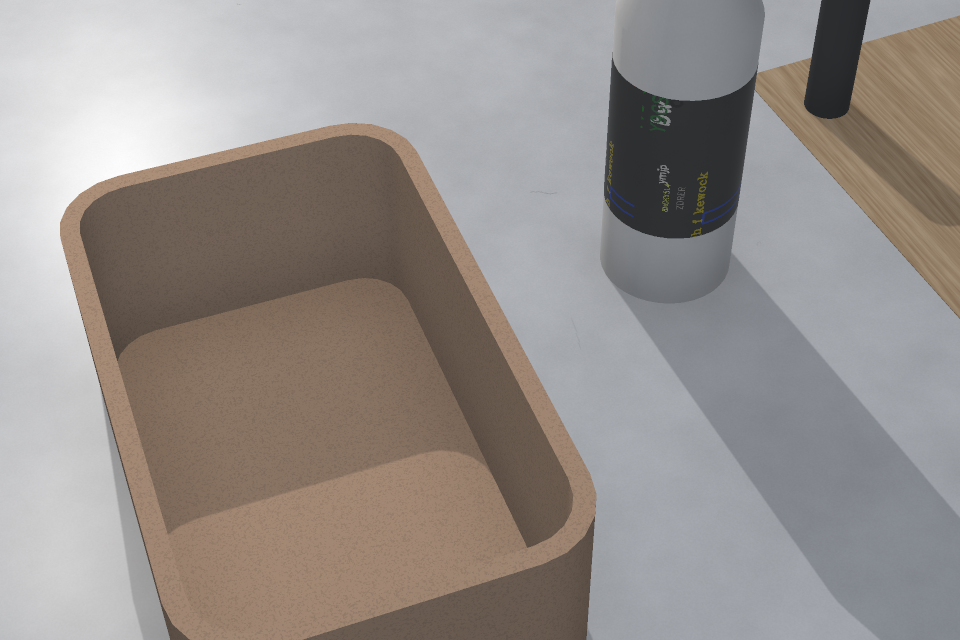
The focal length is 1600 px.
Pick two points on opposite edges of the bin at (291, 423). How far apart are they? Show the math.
Actual size ≈ 14.8 cm
Edges: (123, 469), (528, 360)
Apparent size = √((528 − 123)² + (469 − 360)²) = 419 px
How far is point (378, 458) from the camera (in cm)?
65.7
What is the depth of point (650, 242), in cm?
69.8
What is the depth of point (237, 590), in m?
0.612
